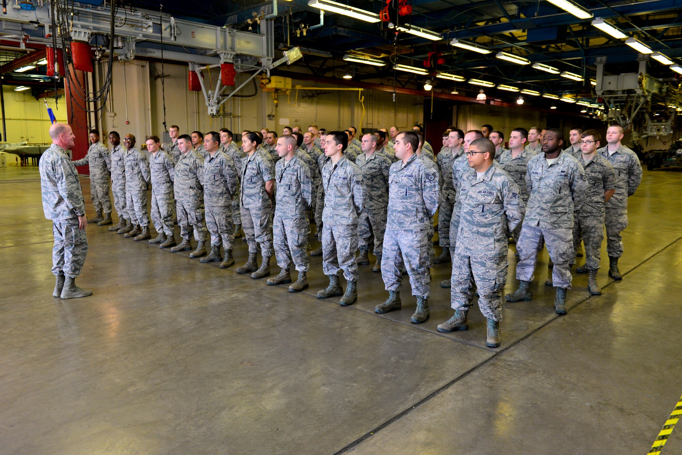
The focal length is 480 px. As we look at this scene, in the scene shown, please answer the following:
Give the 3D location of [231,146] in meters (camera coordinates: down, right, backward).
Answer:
(-1.25, -1.68, -7.39)

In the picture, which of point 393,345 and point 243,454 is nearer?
point 243,454

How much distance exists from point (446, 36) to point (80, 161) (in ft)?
30.9

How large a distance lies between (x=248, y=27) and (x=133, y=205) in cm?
593

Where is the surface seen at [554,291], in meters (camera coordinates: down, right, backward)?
(0.70, 2.33, -5.24)

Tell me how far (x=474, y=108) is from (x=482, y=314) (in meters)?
26.0

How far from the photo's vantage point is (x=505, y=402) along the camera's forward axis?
115 inches

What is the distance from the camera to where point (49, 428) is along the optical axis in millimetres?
2658

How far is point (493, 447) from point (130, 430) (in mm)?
1959

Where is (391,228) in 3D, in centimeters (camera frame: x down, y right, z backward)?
(1, 45, -422)

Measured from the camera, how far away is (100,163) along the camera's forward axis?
340 inches

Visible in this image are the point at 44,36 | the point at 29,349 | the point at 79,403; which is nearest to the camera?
the point at 79,403

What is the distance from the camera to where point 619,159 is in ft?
18.8

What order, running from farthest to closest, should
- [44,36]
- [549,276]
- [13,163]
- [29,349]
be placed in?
[13,163] > [44,36] > [549,276] > [29,349]

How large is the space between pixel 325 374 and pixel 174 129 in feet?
20.2

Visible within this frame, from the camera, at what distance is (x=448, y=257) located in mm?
6574

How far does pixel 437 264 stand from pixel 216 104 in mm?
8871

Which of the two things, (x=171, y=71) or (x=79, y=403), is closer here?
(x=79, y=403)

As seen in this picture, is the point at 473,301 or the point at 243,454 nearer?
the point at 243,454

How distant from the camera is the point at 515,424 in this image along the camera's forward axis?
2711mm

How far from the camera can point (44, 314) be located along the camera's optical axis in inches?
175

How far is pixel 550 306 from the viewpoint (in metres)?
4.72

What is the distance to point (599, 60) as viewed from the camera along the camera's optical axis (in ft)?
53.6
